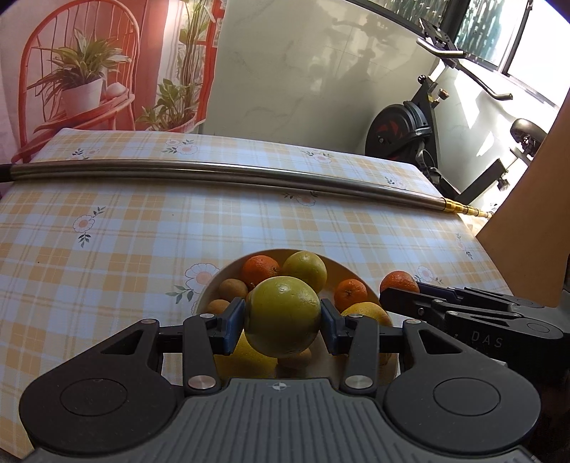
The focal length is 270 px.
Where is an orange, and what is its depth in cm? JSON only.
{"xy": [258, 269], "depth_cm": 24.8}
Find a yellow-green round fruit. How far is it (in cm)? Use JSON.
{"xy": [281, 323], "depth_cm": 12.4}
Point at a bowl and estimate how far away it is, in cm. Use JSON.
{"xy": [325, 365], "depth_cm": 22.9}
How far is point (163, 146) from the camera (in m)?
0.423
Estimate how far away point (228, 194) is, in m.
0.370
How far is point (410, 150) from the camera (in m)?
1.120
